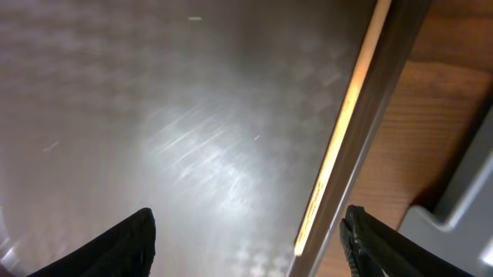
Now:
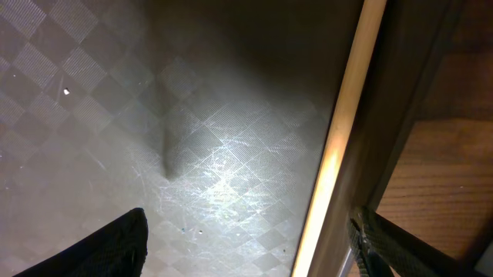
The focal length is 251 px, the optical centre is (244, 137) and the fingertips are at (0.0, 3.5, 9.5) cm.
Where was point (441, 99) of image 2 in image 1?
[427, 48]
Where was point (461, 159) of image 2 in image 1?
[440, 94]
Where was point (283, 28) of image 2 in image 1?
out of view
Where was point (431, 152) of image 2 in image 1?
[420, 86]
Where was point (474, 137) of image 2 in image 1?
[447, 77]
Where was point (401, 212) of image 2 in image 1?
[400, 134]
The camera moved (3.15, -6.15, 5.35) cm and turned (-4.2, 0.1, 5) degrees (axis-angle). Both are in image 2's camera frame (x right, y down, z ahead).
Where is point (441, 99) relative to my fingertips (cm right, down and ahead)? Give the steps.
Same point in image 1: (427, 48)
Lens distortion: small
Corrected for the turn = (427, 48) rotated by (4.2, -0.1, -5) degrees = (423, 11)
Shift in y = 11 - 99 = -88 px
Pixels from centre = 11 - 137 = -126 px
Depth = (focal length * move down - pixels from centre * move ahead) / shift = (251 * (-6.15) - (-126) * 5.35) / (-88) = (-1543.65 - (-674.1)) / (-88) = -869.55 / (-88) = 9.9 cm
Right of the camera ≈ 7.9 cm
Down from the camera ≈ -1.5 cm
Offset = (right, down, depth) - fingertips = (7.9, -1.5, 9.9) - (0.0, 3.5, 9.5) = (7.9, -5.0, 0.4) cm
Would the fingertips close on that exact spot? no
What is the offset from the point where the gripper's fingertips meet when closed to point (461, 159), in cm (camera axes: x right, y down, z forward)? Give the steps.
Same point in image 1: (440, 94)
Lens distortion: small
Corrected for the turn = (440, 94) rotated by (4.2, -0.1, -5) degrees = (437, 58)
Shift in y = 58 - 159 = -101 px
Pixels from centre = 58 - 137 = -79 px
Depth = (focal length * move down - pixels from centre * move ahead) / shift = (251 * (-6.15) - (-79) * 5.35) / (-101) = (-1543.65 - (-422.65)) / (-101) = -1121 / (-101) = 11.1 cm
Right of the camera = (x - centre x) * depth / focal length = (461 - 244) * 11.1 / 251 = 9.6 cm
Down from the camera = (y - centre y) * depth / focal length = (159 - 137) * 11.1 / 251 = 1.0 cm
Offset = (right, down, depth) - fingertips = (9.6, 1.0, 11.1) - (0.0, 3.5, 9.5) = (9.6, -2.5, 1.6) cm
Would the fingertips close on that exact spot? no
